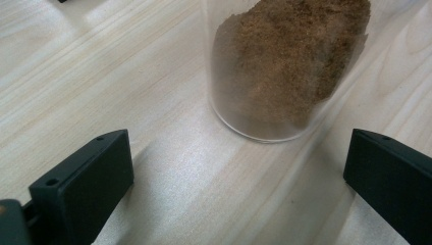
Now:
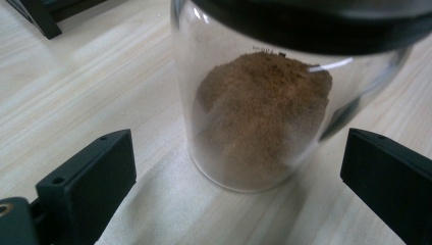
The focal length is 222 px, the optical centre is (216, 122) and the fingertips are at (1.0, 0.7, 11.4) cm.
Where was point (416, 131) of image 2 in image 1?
out of view
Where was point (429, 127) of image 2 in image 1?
out of view
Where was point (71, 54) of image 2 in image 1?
[85, 16]
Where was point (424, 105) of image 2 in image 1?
out of view
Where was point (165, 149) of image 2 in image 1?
[185, 103]
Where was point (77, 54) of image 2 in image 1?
[91, 16]
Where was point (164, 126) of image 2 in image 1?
[183, 80]
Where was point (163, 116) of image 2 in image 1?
[181, 72]
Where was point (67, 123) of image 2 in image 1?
[84, 81]
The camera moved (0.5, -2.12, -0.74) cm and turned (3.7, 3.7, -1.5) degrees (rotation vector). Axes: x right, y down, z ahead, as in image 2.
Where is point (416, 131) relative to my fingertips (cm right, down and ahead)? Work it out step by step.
Match in image 1: out of view, so can't triangulate
Depth ≈ 15.3 cm
Right of the camera = (x - centre x) · depth / focal length = (416 - 216) · 15.3 / 222 = 13.8 cm
Down from the camera = (y - centre y) · depth / focal length = (131 - 122) · 15.3 / 222 = 0.6 cm
From the fingertips = (right, down, depth) - fingertips = (13.8, 0.6, 15.3) - (1.0, 0.7, 11.4) = (12.8, -0.1, 3.9) cm
Between the fingers? no
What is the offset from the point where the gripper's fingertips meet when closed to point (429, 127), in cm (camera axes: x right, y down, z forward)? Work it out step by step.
Match in image 1: out of view, so can't triangulate
Depth ≈ 15.5 cm
Right of the camera = (x - centre x) · depth / focal length = (429 - 216) · 15.5 / 222 = 14.9 cm
Down from the camera = (y - centre y) · depth / focal length = (127 - 122) · 15.5 / 222 = 0.3 cm
From the fingertips = (right, down, depth) - fingertips = (14.9, 0.3, 15.5) - (1.0, 0.7, 11.4) = (13.9, -0.4, 4.1) cm
Between the fingers? no
